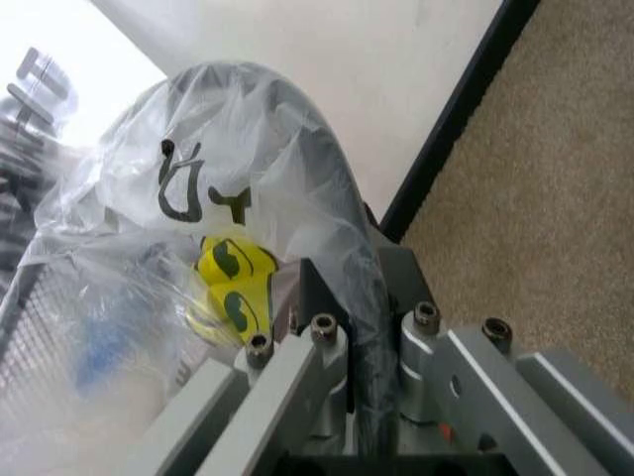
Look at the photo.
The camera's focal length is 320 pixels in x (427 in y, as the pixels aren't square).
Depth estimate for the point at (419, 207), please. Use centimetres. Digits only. 48.9
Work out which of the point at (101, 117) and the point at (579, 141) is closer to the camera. point at (101, 117)
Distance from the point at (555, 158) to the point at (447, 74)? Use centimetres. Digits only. 15.0
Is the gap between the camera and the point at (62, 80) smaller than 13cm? No.
